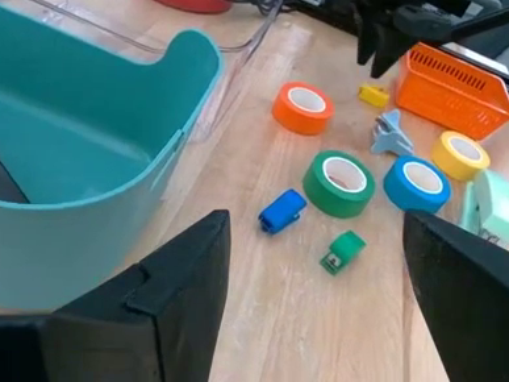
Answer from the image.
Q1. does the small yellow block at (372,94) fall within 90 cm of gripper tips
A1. Yes

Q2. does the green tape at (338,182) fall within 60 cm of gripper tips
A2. Yes

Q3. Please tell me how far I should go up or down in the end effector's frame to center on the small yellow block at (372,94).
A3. 6.2 cm down

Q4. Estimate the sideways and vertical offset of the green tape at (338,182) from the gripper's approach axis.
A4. 4.4 cm right, then 9.9 cm down

